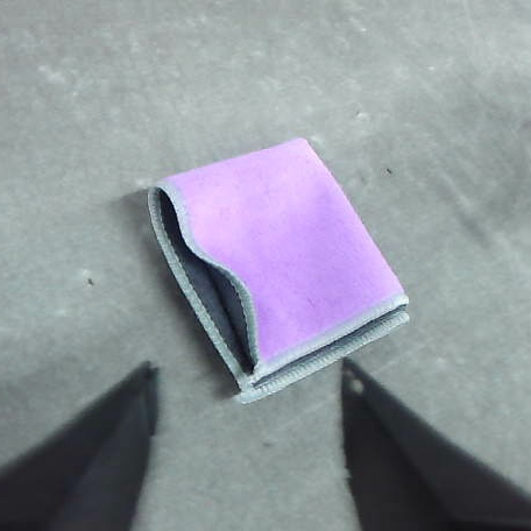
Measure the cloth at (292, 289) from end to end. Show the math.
Actual size ≈ 13.2 cm
Edges: (224, 160), (330, 361)
Size in the image = sqrt((330 - 224)^2 + (361 - 160)^2) = 227 px
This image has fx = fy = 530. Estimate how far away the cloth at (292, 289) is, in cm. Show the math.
Distance from the camera = focal length * actual size / size in the image = 530 * 13.2 / 227 = 30.8 cm
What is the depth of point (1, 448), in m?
0.23
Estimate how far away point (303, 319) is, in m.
0.29
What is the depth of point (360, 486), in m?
0.11
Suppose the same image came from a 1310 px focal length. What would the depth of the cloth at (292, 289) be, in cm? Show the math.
Distance from the camera = focal length * actual size / size in the image = 1310 * 13.2 / 227 = 76.2 cm
